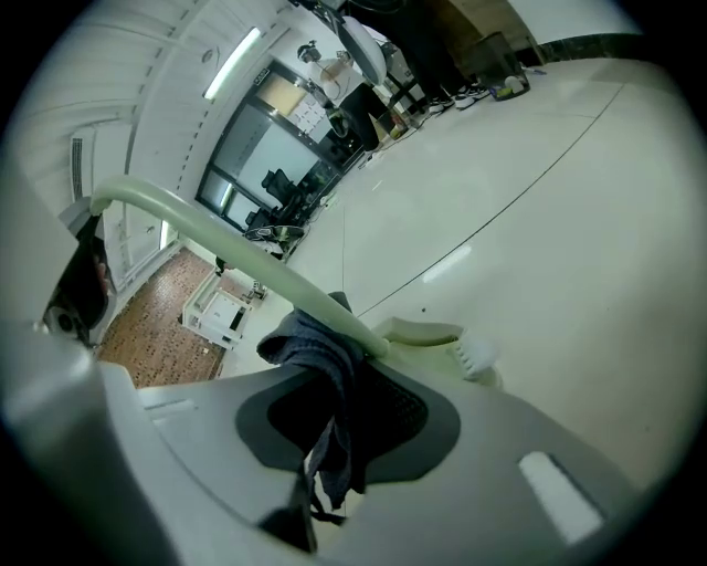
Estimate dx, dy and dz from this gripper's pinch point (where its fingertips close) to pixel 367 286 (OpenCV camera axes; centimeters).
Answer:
(3.8, -3.3, 28.3)

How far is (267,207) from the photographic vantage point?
10.679 ft

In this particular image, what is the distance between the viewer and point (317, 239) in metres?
1.150

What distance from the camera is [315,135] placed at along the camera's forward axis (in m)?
2.461

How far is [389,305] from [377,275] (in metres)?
0.099

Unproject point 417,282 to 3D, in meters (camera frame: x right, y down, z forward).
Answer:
(0.111, 0.007, 0.284)

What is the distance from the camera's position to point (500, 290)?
168 mm

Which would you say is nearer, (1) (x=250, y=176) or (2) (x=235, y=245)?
(2) (x=235, y=245)

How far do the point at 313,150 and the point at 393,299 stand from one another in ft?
11.393

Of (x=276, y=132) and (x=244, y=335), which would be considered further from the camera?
(x=276, y=132)

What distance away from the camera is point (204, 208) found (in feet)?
10.073

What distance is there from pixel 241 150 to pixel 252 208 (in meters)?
1.239

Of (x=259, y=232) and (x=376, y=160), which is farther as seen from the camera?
(x=259, y=232)

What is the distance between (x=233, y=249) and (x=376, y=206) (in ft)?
2.149

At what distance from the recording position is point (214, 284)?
1.809 m

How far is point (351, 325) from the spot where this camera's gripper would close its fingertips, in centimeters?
2.6

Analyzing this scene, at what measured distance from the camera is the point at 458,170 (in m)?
0.353

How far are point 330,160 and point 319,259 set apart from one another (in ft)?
9.551

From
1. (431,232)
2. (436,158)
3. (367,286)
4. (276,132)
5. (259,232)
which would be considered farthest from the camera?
(276,132)

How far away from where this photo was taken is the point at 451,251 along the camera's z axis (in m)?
0.259

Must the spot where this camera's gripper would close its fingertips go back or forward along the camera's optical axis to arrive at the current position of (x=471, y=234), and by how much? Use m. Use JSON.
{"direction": "forward", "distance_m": 0.136}

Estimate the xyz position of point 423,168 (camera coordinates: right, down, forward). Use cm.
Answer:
(25.1, -39.7, 51.5)

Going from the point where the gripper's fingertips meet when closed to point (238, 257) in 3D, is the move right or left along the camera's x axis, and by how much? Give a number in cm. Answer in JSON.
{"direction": "left", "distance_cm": 6.0}

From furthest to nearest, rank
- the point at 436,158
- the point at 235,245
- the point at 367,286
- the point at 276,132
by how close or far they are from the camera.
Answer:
the point at 276,132 → the point at 436,158 → the point at 367,286 → the point at 235,245

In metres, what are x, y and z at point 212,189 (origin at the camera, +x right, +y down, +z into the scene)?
(-3.197, -2.011, 2.845)

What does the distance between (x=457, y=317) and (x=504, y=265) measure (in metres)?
0.095

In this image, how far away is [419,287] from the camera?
0.273m
